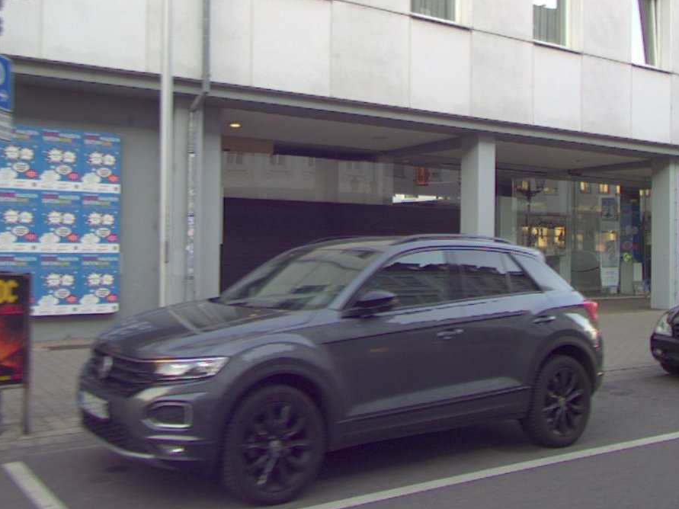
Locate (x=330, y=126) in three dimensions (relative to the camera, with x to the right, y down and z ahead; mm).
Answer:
(-192, -2347, 14308)

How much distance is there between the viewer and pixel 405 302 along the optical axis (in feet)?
16.7

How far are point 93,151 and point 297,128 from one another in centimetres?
489

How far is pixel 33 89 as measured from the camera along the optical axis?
1006cm

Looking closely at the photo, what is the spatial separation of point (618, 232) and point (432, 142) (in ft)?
38.7

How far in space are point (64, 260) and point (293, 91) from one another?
4.36 meters

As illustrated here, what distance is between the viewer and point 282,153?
51.1ft

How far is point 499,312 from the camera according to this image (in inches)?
220

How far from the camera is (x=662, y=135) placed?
1786cm

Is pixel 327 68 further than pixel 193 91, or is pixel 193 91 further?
pixel 327 68

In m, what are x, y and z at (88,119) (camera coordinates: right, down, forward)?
(-3.67, -1.90, 10.60)

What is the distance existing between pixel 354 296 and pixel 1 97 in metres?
3.30

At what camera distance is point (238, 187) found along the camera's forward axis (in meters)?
15.0

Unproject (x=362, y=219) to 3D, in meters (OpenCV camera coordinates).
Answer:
(0.46, -0.74, 16.67)

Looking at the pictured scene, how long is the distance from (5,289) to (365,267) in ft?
9.45

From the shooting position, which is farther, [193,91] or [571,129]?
[571,129]

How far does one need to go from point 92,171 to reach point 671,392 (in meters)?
7.76

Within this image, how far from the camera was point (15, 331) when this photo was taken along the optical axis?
226 inches

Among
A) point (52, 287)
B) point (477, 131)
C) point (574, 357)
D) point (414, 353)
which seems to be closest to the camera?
point (414, 353)

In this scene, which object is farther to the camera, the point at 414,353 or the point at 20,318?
the point at 20,318

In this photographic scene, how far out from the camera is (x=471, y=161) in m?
14.8

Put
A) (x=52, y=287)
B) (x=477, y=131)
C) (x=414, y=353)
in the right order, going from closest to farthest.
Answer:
(x=414, y=353), (x=52, y=287), (x=477, y=131)

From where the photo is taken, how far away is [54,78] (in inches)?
392
